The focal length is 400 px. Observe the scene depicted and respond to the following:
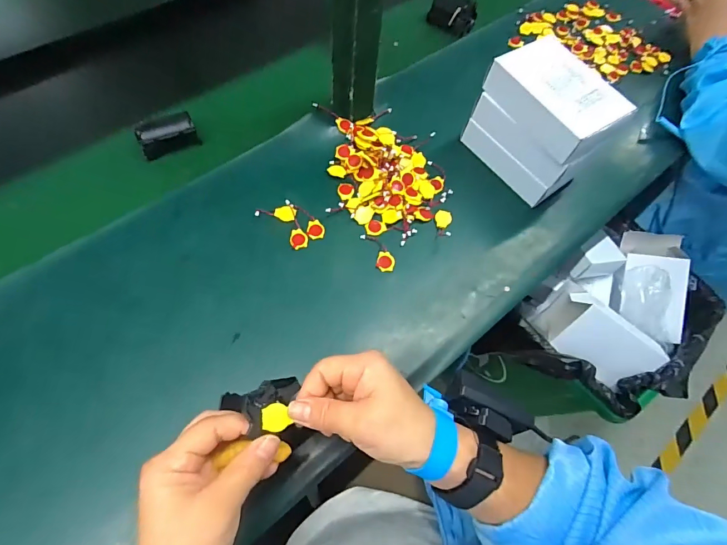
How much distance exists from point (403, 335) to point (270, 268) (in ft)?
0.544

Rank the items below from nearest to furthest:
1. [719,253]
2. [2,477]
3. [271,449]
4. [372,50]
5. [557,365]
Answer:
[271,449] < [2,477] < [372,50] < [557,365] < [719,253]

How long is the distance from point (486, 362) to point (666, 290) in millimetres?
343

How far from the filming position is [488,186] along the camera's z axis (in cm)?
53.3

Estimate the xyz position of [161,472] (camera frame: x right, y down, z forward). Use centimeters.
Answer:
(-13.1, 13.0, 26.0)

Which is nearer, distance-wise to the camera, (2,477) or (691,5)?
(2,477)

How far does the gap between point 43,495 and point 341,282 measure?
13.05 inches

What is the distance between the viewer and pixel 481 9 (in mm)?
681

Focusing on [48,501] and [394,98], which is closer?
[48,501]

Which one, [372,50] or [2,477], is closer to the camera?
[2,477]

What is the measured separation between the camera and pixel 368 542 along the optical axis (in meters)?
0.407

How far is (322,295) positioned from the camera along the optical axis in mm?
450

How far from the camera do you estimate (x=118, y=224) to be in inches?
17.58

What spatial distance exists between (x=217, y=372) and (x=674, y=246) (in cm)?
73.6

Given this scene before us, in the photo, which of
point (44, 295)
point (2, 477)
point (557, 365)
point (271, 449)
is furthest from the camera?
point (557, 365)

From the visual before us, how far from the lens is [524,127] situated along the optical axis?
0.463 metres

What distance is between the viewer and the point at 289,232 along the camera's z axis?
0.467 m

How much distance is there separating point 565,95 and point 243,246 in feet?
1.287

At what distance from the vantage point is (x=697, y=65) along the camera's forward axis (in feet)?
2.029

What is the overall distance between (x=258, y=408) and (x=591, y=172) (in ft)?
1.748

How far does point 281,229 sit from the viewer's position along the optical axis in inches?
18.41

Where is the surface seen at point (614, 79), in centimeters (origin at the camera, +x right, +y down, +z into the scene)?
(40.8, -31.5, 65.4)

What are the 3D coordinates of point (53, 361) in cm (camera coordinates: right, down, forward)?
(-30.3, 8.7, 39.1)
